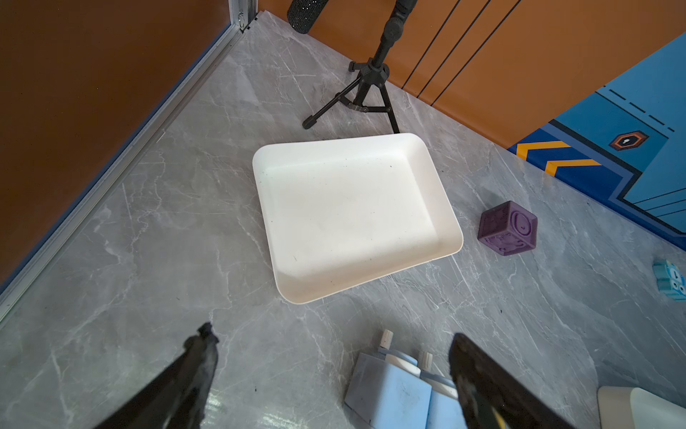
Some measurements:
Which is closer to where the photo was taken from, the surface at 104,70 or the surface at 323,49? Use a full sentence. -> Between the surface at 323,49 and the surface at 104,70, the nearer to the camera turns out to be the surface at 104,70.
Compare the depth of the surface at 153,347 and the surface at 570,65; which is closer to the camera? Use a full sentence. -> Comparing the surface at 153,347 and the surface at 570,65, the smaller distance from the camera belongs to the surface at 153,347.
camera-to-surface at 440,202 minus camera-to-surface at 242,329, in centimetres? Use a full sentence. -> The offset in depth of the surface at 440,202 relative to the surface at 242,329 is 10.6 centimeters.
